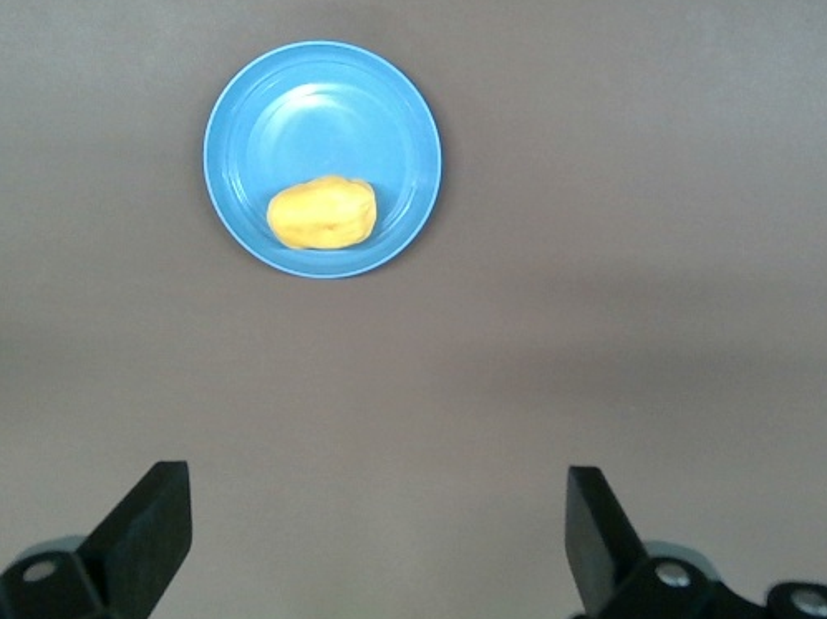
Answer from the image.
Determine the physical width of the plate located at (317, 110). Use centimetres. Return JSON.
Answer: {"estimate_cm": 19.9}
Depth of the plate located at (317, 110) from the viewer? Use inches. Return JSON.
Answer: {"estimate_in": 21.5}
